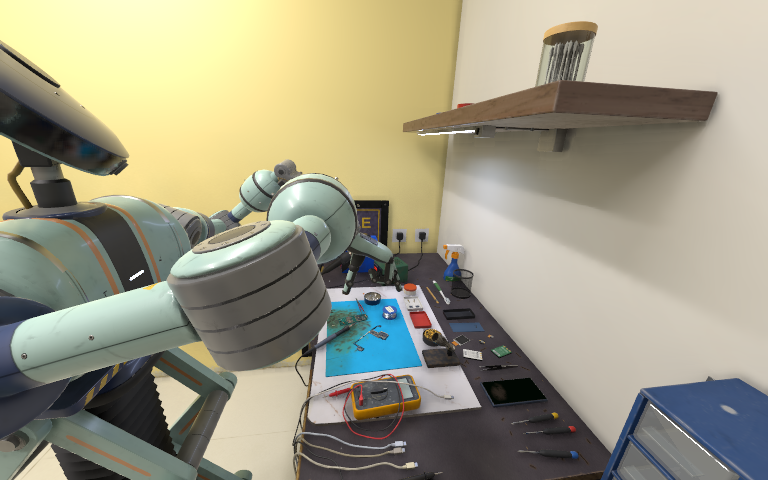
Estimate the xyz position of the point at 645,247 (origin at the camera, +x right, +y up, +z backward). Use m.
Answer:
(0.479, -0.014, -0.514)

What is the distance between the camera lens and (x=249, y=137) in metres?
1.312

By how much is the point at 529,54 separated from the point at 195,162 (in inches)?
55.43

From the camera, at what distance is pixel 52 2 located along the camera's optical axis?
106.5cm

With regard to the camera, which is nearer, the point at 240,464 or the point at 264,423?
the point at 240,464

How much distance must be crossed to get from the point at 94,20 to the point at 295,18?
0.768 m

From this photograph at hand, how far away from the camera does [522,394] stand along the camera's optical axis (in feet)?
2.307

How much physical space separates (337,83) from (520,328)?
1254 millimetres

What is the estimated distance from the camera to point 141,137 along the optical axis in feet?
4.101

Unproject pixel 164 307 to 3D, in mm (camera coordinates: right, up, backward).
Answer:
(-152, -47, -195)

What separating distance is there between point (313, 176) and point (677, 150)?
58.8 cm

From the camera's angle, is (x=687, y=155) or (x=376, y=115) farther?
(x=376, y=115)

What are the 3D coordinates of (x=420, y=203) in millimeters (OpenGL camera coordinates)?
(200, 200, -1538)

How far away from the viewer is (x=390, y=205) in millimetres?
1518

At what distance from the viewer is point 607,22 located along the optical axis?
0.580m

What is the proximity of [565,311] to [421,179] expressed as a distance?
38.25 inches

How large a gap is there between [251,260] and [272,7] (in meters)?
1.444

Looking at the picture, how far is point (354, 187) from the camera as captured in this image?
1458 mm

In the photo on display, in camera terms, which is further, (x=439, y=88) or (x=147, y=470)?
(x=439, y=88)

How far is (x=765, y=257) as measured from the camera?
36.9 centimetres

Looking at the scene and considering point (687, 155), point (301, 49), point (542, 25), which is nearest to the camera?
point (687, 155)

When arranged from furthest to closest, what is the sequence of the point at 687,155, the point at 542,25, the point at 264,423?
1. the point at 264,423
2. the point at 542,25
3. the point at 687,155

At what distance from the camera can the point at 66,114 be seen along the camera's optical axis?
12.93 inches
